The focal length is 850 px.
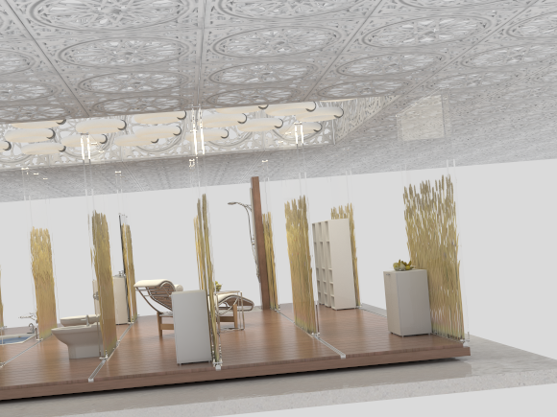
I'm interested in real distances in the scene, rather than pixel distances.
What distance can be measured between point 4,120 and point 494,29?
211 inches

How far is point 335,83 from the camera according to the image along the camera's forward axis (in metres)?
9.10

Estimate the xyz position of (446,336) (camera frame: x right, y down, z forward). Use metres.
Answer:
(1.78, 1.37, 9.08)

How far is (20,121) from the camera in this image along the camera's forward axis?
9.62 m

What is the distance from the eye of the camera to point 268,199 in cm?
1484

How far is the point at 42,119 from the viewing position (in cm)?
962

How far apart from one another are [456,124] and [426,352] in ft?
19.3

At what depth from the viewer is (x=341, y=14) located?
6.36 m

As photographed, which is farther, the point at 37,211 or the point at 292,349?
the point at 37,211

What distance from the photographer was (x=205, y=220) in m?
8.39

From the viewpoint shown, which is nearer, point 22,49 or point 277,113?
point 22,49

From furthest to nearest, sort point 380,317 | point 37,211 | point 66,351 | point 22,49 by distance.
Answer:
1. point 37,211
2. point 380,317
3. point 66,351
4. point 22,49

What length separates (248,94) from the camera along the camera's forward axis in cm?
924

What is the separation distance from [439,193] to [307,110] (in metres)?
3.65

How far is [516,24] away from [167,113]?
5521mm

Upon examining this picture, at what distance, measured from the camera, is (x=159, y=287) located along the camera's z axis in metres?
11.3

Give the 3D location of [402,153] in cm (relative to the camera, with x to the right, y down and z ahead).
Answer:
(148, -65, 1030)

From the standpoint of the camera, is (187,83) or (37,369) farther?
(37,369)

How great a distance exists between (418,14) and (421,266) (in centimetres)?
398

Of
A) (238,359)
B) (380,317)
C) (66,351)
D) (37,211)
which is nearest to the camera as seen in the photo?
(238,359)

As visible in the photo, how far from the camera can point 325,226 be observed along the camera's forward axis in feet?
46.5

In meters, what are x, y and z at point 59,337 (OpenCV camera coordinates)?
(-2.61, 1.54, 9.97)

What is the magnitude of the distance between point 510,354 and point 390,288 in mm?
1649
